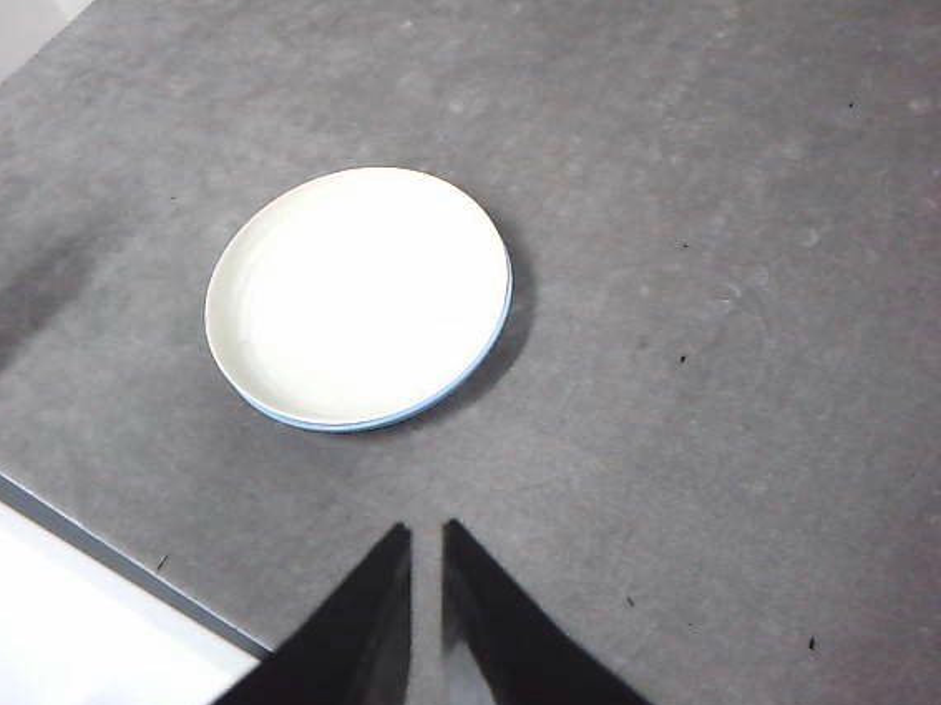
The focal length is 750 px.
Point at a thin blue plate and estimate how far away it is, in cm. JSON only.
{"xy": [477, 350], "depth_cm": 44.8}
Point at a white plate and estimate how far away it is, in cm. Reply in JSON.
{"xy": [357, 296], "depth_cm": 51.2}
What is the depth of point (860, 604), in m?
0.353
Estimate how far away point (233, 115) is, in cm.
66.8
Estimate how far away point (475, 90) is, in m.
0.615
